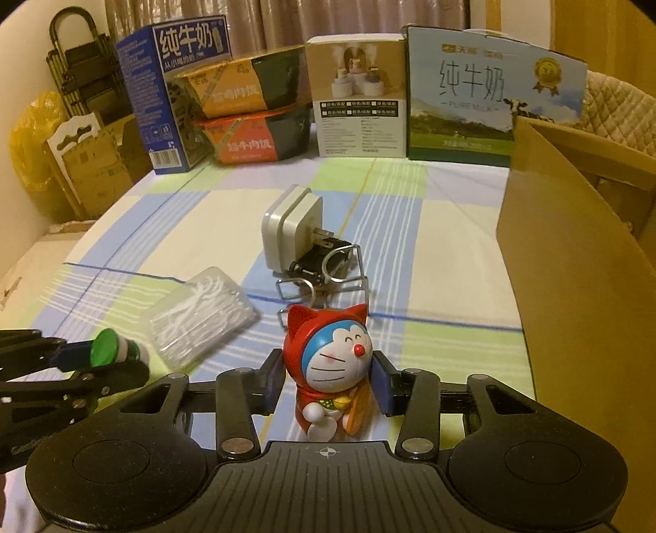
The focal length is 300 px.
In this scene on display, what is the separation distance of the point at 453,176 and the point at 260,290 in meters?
0.291

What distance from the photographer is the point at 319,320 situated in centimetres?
12.9

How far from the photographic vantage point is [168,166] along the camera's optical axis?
18.74 inches

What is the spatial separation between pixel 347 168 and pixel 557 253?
0.314 metres

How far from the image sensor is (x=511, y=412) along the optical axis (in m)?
0.072

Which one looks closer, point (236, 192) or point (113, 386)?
point (113, 386)

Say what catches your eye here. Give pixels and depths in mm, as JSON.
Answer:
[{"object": "cat figurine", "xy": [330, 364], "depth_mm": 119}, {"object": "cardboard box", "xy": [574, 254], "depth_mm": 128}]

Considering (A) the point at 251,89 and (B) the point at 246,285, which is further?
(A) the point at 251,89

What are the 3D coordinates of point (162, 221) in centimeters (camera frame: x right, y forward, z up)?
(-22.2, 37.4, 8.6)

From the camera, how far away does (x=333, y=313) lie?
13.3cm

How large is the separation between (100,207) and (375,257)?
1.270 metres

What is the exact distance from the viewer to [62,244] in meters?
0.964

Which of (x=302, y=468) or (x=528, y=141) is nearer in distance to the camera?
(x=302, y=468)

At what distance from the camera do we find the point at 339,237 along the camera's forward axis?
304mm

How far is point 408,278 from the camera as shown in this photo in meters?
0.257

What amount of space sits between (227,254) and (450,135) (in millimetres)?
334

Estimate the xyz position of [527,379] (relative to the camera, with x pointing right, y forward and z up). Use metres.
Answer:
(0.143, 0.177, -0.068)

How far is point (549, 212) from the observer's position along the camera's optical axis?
0.514ft
